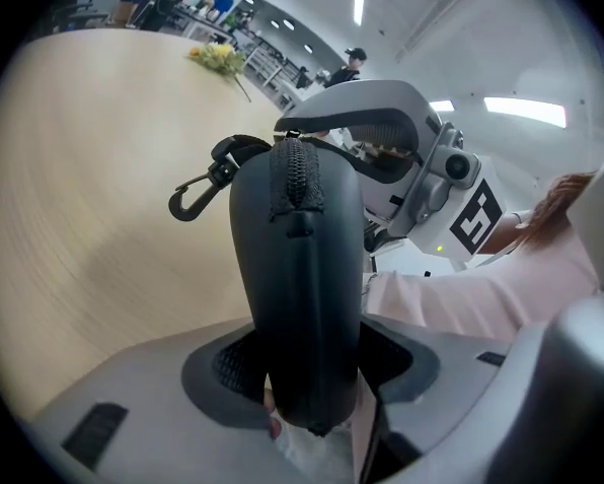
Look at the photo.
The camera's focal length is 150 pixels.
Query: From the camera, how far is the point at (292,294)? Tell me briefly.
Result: Looking through the camera, the point at (292,294) is about 6.5 cm away.
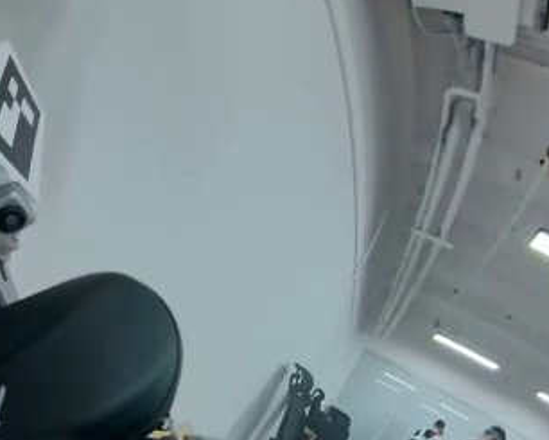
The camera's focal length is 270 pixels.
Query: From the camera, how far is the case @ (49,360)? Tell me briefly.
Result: Looking through the camera, the case @ (49,360) is about 6.6 cm away.
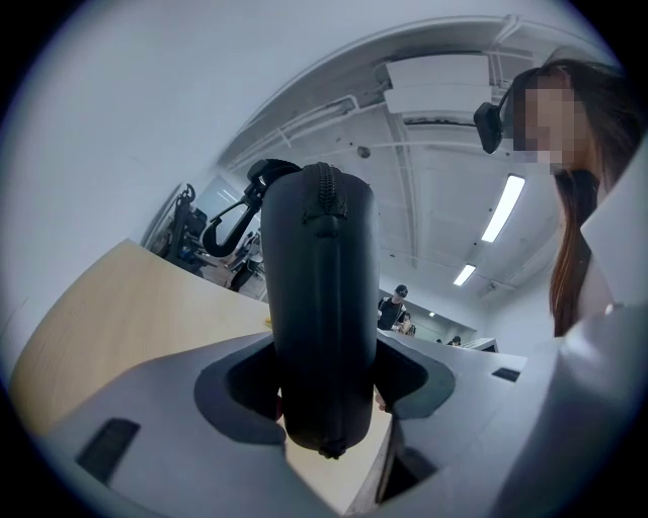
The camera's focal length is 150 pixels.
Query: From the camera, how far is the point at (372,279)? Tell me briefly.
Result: Looking through the camera, the point at (372,279) is about 8.1 cm away.
